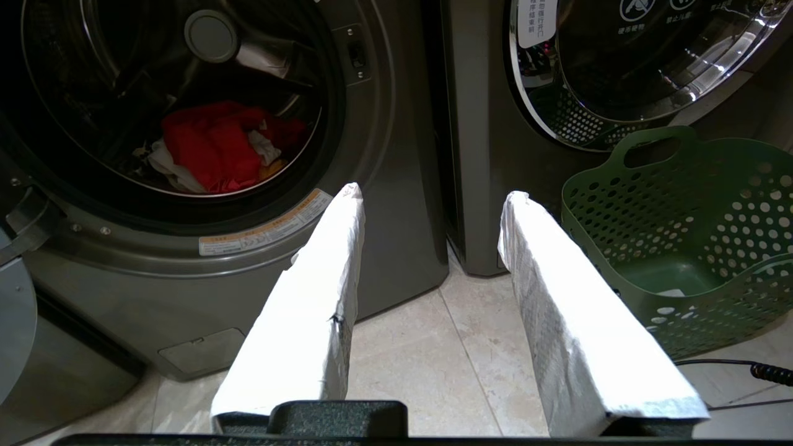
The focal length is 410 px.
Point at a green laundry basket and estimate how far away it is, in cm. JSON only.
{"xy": [676, 222], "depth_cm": 82.4}
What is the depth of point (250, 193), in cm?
71.7
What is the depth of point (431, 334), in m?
0.868
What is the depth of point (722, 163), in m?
0.723
